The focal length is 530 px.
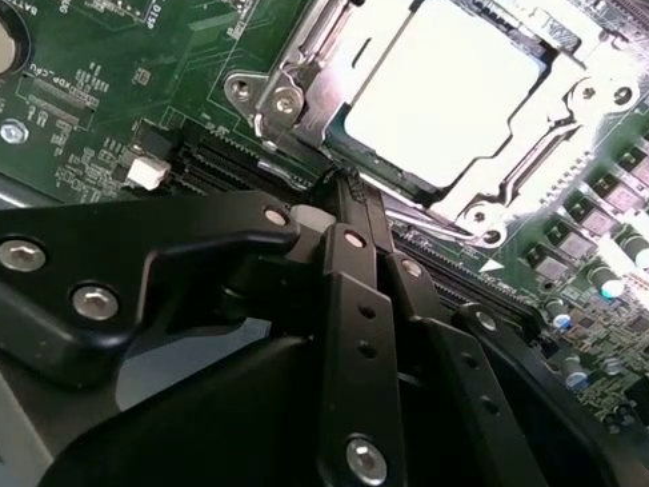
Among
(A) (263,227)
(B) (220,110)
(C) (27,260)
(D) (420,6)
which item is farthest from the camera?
(B) (220,110)

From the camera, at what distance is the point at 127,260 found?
0.082 metres

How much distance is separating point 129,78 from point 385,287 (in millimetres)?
94

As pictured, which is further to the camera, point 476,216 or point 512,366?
point 476,216

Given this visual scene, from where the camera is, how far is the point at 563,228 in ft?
0.573

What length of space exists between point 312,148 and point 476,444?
101mm

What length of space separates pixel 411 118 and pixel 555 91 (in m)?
0.041

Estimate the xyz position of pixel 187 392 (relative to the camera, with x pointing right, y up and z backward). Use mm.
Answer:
(-19, -21, -72)

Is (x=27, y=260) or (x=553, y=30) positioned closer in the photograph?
(x=27, y=260)

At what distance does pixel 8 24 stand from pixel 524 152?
148 mm

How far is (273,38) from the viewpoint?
143 mm

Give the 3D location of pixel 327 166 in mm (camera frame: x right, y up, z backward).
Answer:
(1, 24, -161)

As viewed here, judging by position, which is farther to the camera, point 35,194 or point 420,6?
point 35,194

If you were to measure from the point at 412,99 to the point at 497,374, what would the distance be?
0.076m

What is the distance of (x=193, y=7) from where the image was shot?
13.8 cm

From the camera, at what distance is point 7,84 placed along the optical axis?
0.148 metres

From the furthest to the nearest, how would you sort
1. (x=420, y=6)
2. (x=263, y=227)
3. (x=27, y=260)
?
1. (x=420, y=6)
2. (x=263, y=227)
3. (x=27, y=260)

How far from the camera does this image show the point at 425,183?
0.163 metres

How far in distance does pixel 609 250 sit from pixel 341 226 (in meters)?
0.113

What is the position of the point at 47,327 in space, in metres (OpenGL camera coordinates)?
(-0.036, -0.011, -0.067)

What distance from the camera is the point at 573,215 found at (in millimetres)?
173

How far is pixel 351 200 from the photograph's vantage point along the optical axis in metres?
0.141

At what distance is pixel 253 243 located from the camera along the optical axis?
0.104 metres
